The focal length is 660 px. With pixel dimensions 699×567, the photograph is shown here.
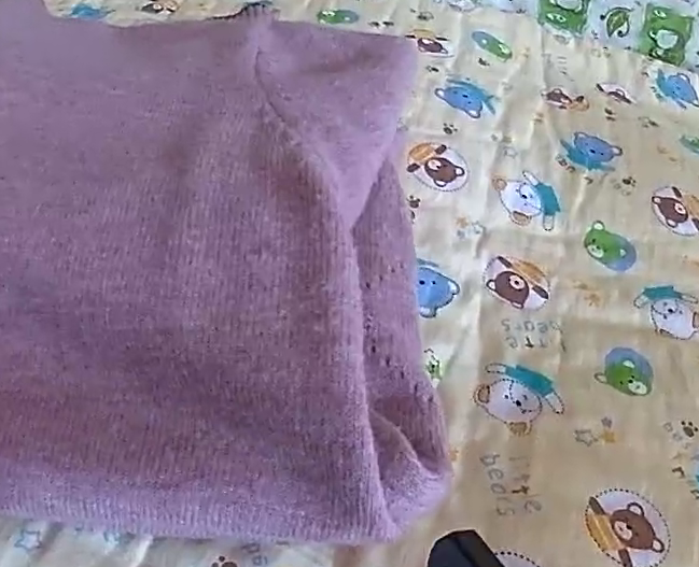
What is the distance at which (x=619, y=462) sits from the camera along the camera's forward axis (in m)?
0.199

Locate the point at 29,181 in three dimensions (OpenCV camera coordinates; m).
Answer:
(-0.094, -0.033, 0.181)

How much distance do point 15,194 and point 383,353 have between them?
116 mm

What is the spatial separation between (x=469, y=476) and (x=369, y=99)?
130 millimetres

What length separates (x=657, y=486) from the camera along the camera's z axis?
19.0 cm

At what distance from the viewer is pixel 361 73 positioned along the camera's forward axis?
245 millimetres

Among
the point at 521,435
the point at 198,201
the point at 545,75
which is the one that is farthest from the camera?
the point at 545,75

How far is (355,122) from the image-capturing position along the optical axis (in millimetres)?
217

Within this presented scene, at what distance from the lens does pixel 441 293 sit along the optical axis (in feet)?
0.857

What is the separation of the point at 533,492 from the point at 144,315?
0.415ft

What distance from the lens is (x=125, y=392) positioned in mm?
156

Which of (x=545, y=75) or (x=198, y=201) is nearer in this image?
(x=198, y=201)

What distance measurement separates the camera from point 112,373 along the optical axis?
0.156 meters

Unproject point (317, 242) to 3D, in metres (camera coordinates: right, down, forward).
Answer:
(-0.008, -0.010, 0.162)

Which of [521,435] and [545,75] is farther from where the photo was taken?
[545,75]

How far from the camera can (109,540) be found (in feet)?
0.527

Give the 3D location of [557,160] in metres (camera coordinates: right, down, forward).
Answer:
(0.105, -0.060, 0.314)

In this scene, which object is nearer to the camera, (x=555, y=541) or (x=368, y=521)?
(x=368, y=521)

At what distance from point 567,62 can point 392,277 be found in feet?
0.860

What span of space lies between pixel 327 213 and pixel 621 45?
0.341 metres

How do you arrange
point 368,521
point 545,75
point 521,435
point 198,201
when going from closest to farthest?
point 368,521 → point 198,201 → point 521,435 → point 545,75

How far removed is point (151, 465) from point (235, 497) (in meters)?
0.022

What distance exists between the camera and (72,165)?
0.186 meters
